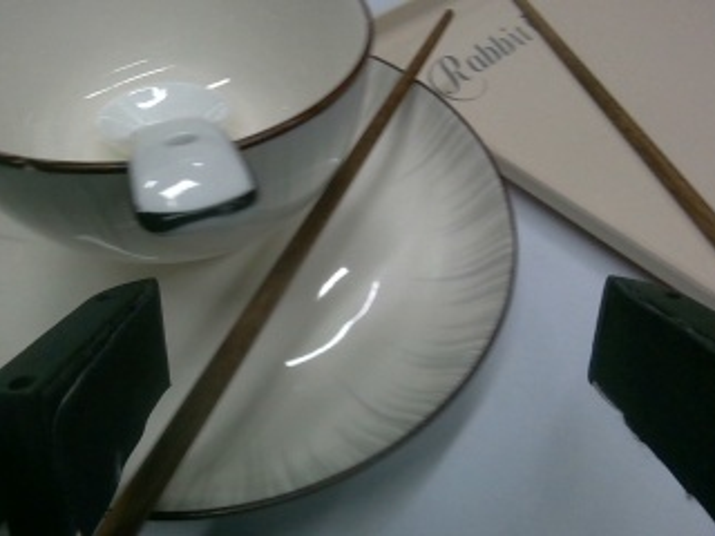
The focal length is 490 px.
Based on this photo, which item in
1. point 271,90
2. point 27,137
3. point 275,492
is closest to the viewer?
point 275,492

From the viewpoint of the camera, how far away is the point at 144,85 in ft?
0.537

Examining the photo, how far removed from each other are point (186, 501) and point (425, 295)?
0.299 feet

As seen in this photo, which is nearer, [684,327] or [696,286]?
[684,327]

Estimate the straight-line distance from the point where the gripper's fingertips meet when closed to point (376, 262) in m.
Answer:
0.056

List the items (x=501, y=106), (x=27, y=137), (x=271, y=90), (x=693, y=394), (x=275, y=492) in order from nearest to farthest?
(x=693, y=394), (x=275, y=492), (x=27, y=137), (x=271, y=90), (x=501, y=106)

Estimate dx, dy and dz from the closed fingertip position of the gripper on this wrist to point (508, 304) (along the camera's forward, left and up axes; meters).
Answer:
(0.020, -0.038, -0.002)

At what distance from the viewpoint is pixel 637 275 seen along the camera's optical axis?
0.188 metres

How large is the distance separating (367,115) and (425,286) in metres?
0.078

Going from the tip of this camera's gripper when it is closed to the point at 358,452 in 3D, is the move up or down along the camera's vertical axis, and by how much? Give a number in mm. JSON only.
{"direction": "down", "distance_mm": 36}

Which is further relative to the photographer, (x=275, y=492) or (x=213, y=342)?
(x=213, y=342)

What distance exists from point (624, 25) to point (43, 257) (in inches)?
12.88

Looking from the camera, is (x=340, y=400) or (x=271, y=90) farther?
(x=271, y=90)

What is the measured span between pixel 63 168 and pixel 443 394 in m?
0.098

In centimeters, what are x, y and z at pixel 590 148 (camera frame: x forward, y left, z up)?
(22.5, -10.5, 5.4)

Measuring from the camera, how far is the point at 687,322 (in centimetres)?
7.7

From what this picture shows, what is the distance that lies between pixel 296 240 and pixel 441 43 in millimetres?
158

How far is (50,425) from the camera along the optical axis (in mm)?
55

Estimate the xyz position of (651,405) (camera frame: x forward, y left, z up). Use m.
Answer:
(0.083, -0.048, -0.023)

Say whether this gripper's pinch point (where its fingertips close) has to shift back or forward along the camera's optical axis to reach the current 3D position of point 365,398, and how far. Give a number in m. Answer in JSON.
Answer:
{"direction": "forward", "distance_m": 0.022}

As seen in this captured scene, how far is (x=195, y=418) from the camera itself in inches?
5.01

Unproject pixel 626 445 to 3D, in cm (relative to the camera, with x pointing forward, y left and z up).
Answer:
(14.9, -8.0, -5.3)

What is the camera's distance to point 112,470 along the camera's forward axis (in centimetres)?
6.8

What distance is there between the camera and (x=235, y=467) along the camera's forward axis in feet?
0.387

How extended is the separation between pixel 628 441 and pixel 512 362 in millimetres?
40

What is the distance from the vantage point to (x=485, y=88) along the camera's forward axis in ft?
0.792

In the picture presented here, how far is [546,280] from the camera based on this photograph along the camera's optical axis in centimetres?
18.2
